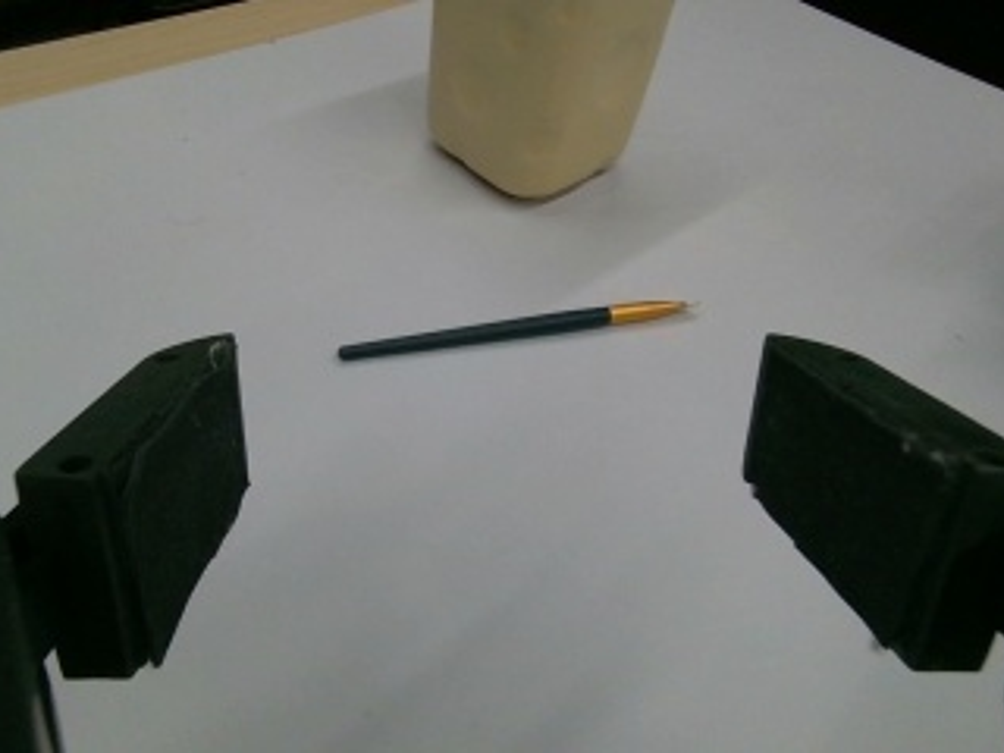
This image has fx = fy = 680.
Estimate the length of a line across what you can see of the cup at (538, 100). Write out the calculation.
Real span ≈ 9.9 cm
Edges: (428, 100), (641, 100)
Span in the image = 641 − 428 = 213 px
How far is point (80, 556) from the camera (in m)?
0.07
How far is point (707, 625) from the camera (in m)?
0.20
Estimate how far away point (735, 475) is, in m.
0.24
